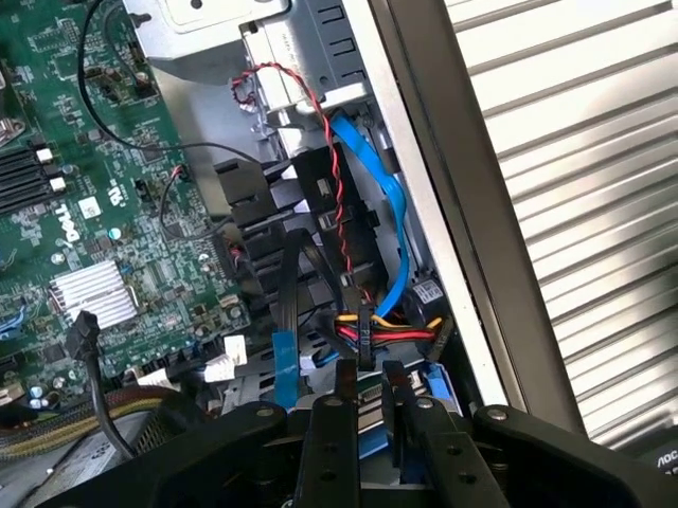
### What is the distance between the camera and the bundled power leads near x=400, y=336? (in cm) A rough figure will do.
17 centimetres

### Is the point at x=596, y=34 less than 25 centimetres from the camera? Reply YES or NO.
NO

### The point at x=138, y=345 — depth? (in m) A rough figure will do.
0.31 metres

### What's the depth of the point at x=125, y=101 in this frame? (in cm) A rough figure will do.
30 centimetres

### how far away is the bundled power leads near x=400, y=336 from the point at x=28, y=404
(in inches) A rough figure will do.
11 inches

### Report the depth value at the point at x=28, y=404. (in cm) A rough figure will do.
29 centimetres

